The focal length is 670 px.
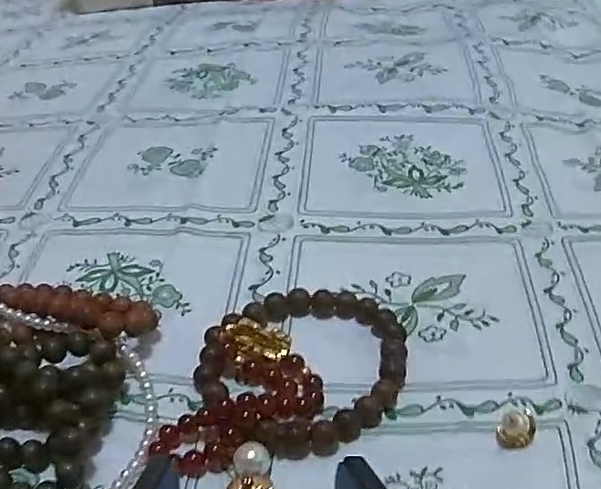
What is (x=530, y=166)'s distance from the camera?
27.8cm

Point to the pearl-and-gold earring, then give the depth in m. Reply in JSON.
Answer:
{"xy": [250, 477], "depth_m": 0.165}

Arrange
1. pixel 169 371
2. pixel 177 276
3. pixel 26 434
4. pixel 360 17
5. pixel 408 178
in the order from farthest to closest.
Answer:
1. pixel 360 17
2. pixel 408 178
3. pixel 177 276
4. pixel 169 371
5. pixel 26 434

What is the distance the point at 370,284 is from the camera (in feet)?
0.741

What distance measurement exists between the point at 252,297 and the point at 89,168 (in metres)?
0.116

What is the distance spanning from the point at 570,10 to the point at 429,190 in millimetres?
264

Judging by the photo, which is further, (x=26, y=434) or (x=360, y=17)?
(x=360, y=17)

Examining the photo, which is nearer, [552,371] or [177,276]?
[552,371]

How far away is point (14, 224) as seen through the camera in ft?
0.857

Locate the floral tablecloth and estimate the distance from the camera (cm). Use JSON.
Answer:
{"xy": [531, 189], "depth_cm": 26.6}

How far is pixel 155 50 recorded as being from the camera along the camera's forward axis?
399 mm

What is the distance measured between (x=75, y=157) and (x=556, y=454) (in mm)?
238

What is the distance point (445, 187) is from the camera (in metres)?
0.270

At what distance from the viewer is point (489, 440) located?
0.560 ft

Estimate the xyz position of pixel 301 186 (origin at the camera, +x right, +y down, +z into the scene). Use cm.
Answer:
(0.0, -2.3, 27.4)

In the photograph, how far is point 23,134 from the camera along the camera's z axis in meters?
0.322

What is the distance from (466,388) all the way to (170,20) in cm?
35.5

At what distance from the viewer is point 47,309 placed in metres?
0.207

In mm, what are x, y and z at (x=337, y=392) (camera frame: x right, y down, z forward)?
(11, 41, 189)
